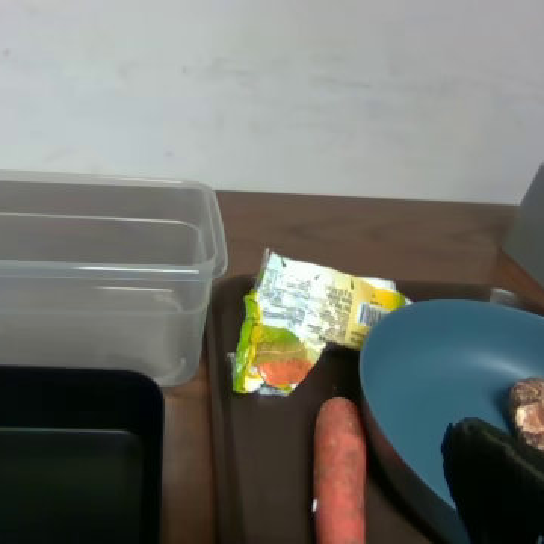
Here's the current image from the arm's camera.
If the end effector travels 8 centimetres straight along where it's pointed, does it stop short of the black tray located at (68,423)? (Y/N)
Y
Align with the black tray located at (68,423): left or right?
The lateral correction needed for the black tray located at (68,423) is to the left.
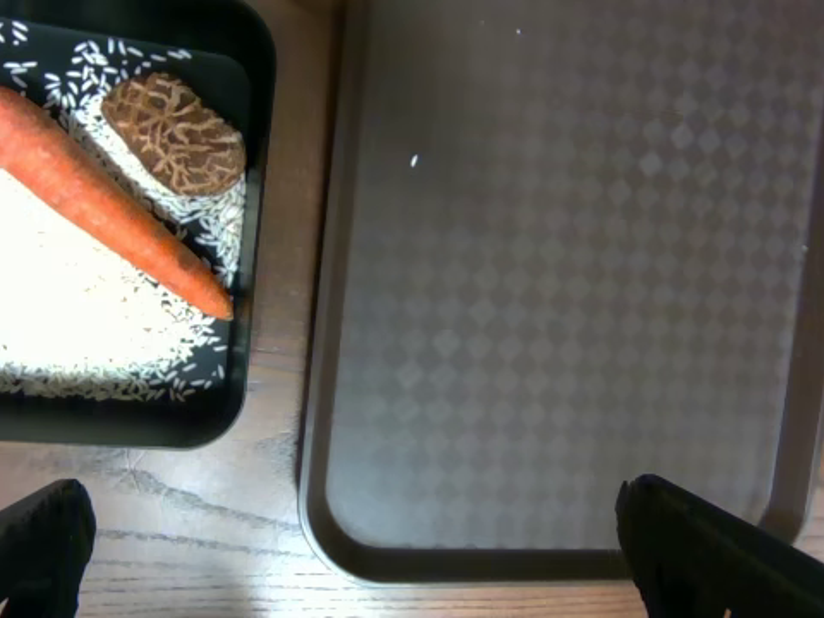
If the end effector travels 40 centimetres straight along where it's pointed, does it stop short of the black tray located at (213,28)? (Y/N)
N
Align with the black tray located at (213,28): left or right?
The lateral correction needed for the black tray located at (213,28) is to the left.
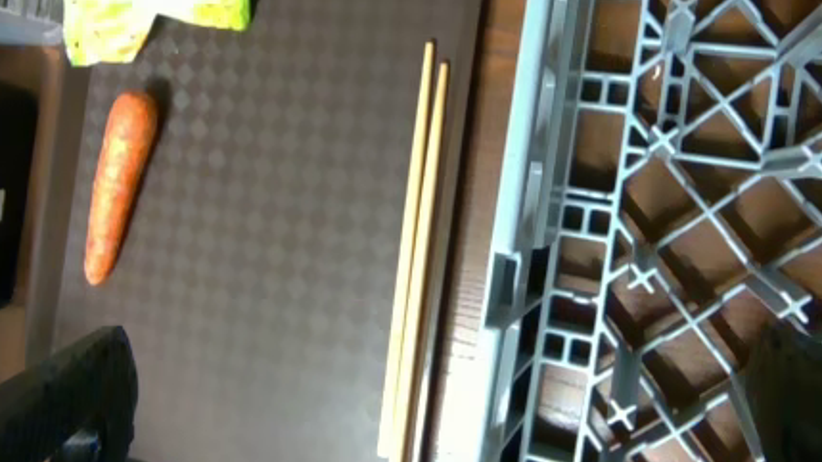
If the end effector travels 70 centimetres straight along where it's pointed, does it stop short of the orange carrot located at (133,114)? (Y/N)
N
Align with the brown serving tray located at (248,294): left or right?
The lateral correction needed for the brown serving tray located at (248,294) is to the left.
